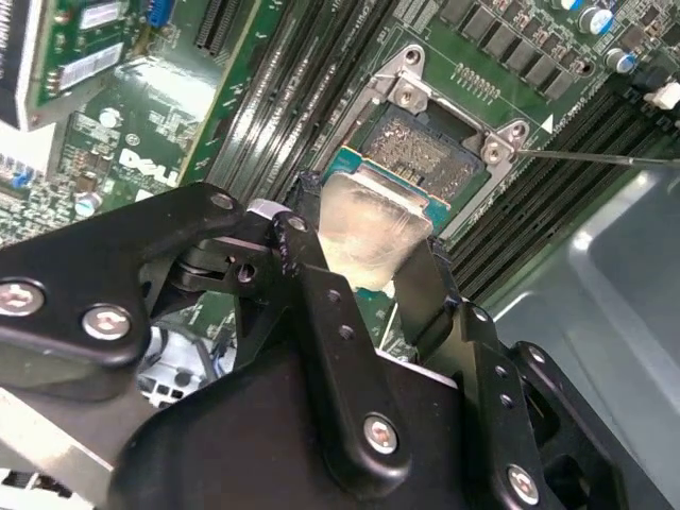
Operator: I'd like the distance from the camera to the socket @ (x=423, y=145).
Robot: 0.177 m
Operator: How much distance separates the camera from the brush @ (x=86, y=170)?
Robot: can't see any brush
